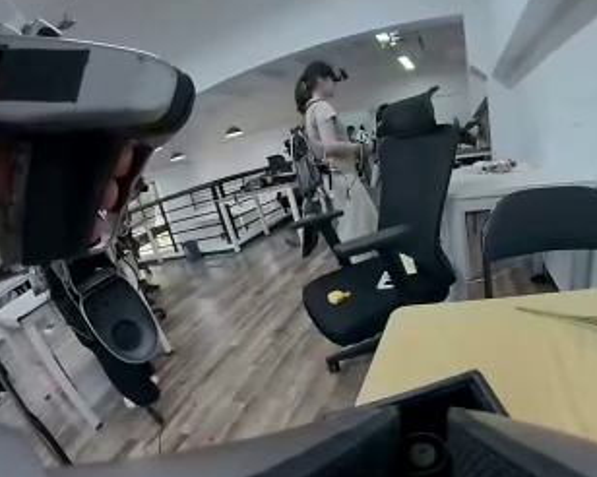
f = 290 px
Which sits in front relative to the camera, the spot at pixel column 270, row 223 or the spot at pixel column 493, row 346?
The spot at pixel column 493, row 346.
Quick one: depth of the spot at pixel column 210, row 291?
Roughly 10.8 ft.
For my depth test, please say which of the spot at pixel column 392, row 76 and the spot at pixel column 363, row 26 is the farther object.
The spot at pixel column 392, row 76.
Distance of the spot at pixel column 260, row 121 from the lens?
Roughly 17.0 ft.
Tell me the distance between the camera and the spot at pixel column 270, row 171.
Roughly 14.0 ft.
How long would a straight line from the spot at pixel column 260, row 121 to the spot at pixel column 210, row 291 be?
Roughly 10.3 ft.
